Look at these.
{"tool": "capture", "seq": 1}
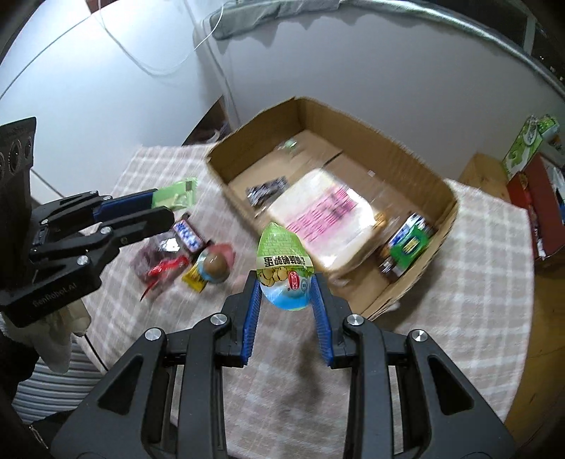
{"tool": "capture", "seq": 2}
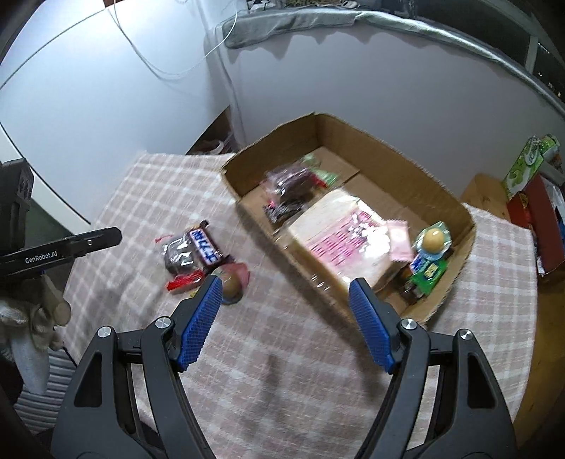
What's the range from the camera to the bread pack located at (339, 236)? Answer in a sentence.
It's roughly 0.198 metres from the lens.
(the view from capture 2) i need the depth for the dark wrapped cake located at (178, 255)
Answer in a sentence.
It's roughly 0.237 metres from the lens.
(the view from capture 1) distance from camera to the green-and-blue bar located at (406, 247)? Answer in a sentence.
The green-and-blue bar located at (406, 247) sits about 0.183 metres away.
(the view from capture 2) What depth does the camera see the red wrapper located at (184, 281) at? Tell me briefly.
Maybe 0.227 metres.
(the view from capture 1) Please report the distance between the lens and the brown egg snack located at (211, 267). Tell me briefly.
0.229 metres from the camera.
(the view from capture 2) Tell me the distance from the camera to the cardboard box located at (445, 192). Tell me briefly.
0.185 metres or so.
